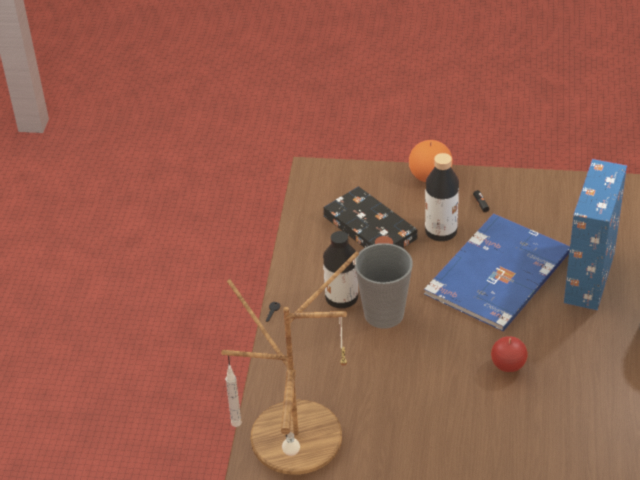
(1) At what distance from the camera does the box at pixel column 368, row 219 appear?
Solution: 264cm
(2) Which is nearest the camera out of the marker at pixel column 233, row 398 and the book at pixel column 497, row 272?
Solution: The marker
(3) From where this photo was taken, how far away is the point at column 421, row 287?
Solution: 254cm
